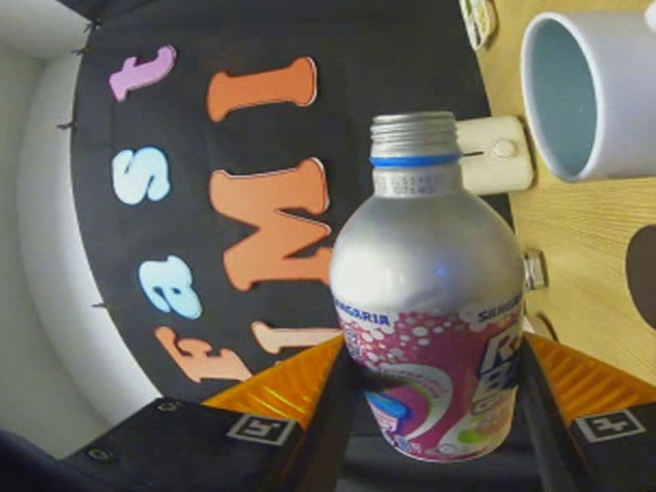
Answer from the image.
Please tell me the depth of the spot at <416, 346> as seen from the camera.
4.2 inches.
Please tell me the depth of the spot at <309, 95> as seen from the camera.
27.9 inches.
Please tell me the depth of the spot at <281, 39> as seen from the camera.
26.8 inches.
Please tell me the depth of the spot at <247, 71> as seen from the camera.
28.3 inches.
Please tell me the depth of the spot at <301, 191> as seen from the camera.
30.6 inches.
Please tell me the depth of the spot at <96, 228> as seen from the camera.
37.9 inches.
